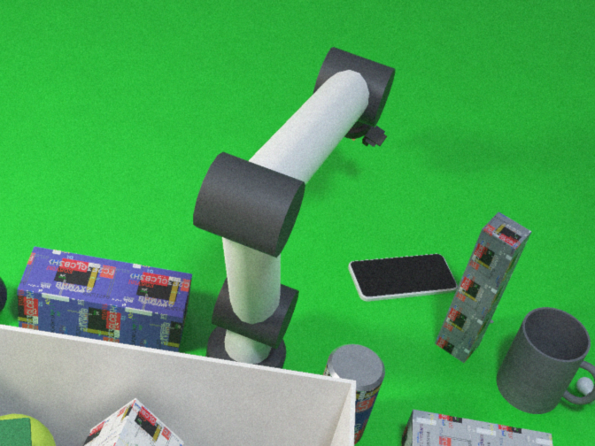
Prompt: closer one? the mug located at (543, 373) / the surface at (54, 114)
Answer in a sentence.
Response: Between the mug located at (543, 373) and the surface at (54, 114), the one closer to the camera is the mug located at (543, 373).

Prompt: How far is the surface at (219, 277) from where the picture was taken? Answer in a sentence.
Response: The distance from the camera to the surface at (219, 277) is 1.36 m.

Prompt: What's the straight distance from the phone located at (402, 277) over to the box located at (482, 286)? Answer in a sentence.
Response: As the crow flies, the phone located at (402, 277) to the box located at (482, 286) is 0.19 m.

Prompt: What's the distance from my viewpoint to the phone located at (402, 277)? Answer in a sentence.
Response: The camera depth at the phone located at (402, 277) is 1.40 m.

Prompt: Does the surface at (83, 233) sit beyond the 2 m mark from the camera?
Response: nope

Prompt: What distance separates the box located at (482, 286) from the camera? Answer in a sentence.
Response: Relative to the camera, the box located at (482, 286) sits at a depth of 1.23 m.

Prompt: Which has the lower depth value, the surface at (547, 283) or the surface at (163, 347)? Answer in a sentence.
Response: When the surface at (547, 283) and the surface at (163, 347) are compared by distance to the camera, the closer is the surface at (163, 347).

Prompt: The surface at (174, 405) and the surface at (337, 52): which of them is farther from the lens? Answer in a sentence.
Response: Of the surface at (174, 405) and the surface at (337, 52), the one farther from the camera is the surface at (337, 52).

